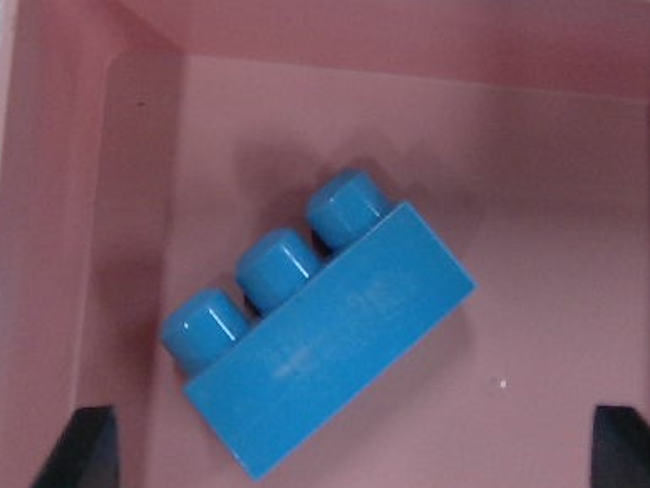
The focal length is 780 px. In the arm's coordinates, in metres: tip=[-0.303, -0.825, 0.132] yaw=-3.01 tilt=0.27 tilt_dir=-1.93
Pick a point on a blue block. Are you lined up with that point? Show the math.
Blue block: at (315, 334)
Spot straight below the gripper: (307, 351)
Gap right in the picture ~ 0.003 m
Gap up in the picture ~ 0.005 m
Picture right, in the arm's axes = (cos(yaw), sin(yaw)) = (cos(-3.01), sin(-3.01)) = (-0.991, -0.131)
Picture up, in the arm's axes = (-sin(yaw), cos(yaw)) = (0.131, -0.991)
Move = gap right * picture right + gap up * picture up = 0.003 * (-0.991, -0.131) + 0.005 * (0.131, -0.991) = (-0.002, -0.005) m
Target = tip + move = (-0.303, -0.825) + (-0.002, -0.005) = (-0.305, -0.830) m
Length of the move = sqrt((-0.002)**2 + (-0.005)**2) = 0.005 m
Lined up (within 0.02 m)? 0.005 < 0.02, so yes
